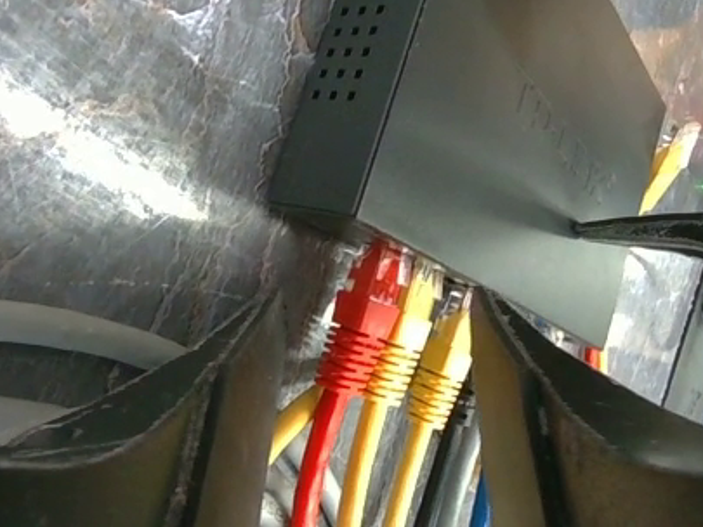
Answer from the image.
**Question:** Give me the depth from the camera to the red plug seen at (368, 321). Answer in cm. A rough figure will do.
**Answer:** 15 cm

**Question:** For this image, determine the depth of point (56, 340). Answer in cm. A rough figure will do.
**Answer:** 12 cm

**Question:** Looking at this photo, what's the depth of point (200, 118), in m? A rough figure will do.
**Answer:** 0.13 m

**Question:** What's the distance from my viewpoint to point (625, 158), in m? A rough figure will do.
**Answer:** 0.23 m

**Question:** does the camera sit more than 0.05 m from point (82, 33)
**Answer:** yes

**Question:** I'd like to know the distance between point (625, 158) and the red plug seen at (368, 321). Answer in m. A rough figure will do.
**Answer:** 0.13 m

